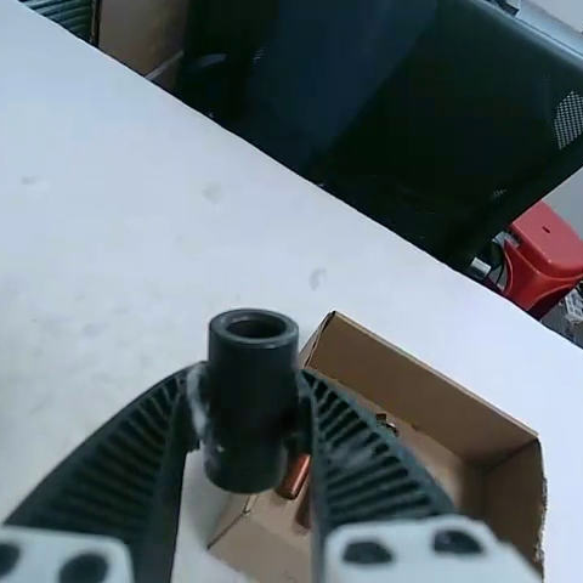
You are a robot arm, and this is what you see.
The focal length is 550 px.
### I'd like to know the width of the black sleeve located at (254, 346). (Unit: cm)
The span of the black sleeve located at (254, 346) from edge to edge is 2.4 cm.

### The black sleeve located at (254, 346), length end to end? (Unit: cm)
The actual length of the black sleeve located at (254, 346) is close to 4.3 cm.

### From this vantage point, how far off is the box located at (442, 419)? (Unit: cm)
The estimated depth of the box located at (442, 419) from the camera is 36.6 cm.

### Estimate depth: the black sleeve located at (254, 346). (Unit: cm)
Looking through the camera, the black sleeve located at (254, 346) is about 11.4 cm away.

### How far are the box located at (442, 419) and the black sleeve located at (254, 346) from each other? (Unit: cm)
distance from the box located at (442, 419) to the black sleeve located at (254, 346) is roughly 28.8 cm

